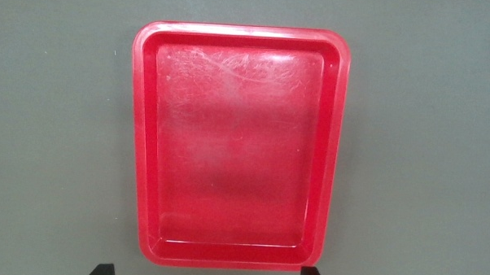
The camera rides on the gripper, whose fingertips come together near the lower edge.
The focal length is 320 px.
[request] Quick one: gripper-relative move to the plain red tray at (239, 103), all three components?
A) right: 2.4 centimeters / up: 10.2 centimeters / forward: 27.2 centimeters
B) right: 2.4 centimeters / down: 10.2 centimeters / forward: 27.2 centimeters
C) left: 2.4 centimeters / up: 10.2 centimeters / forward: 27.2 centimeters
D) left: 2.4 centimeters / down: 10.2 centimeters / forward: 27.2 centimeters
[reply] A
